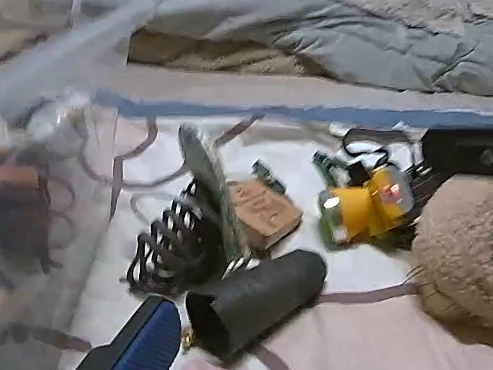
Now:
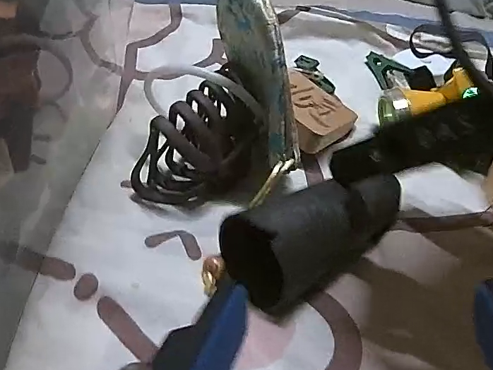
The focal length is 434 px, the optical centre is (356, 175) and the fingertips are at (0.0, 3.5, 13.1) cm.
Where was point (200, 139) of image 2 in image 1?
[175, 246]
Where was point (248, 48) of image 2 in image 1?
[205, 175]
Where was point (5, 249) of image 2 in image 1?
[41, 332]
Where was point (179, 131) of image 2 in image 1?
[159, 241]
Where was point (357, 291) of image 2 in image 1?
[293, 348]
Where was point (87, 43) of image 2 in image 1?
[83, 161]
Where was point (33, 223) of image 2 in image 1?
[58, 311]
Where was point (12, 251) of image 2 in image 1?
[46, 333]
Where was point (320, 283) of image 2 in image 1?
[259, 339]
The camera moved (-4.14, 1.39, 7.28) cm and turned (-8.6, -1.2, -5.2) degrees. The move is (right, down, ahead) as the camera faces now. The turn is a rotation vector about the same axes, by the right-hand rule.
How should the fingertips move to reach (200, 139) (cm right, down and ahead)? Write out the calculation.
Match in image 1: (175, 246)
Lens distortion: too large to triangulate
Estimated depth ≈ 21.5 cm
Right of the camera ≈ -8.1 cm
Down from the camera ≈ -1.9 cm
Offset = (right, down, depth) − fingertips = (-8.1, -1.9, 21.5) − (0.0, 3.5, 13.1) = (-8.1, -5.4, 8.4) cm
Would closing now pinch that exact spot? no
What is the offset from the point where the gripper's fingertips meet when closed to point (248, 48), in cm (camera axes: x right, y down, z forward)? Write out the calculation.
Match in image 1: (205, 175)
Lens distortion: too large to triangulate
Estimated depth ≈ 22.2 cm
Right of the camera ≈ -5.8 cm
Down from the camera ≈ -6.8 cm
Offset = (right, down, depth) − fingertips = (-5.8, -6.8, 22.2) − (0.0, 3.5, 13.1) = (-5.8, -10.3, 9.1) cm
Would closing now pinch that exact spot? no
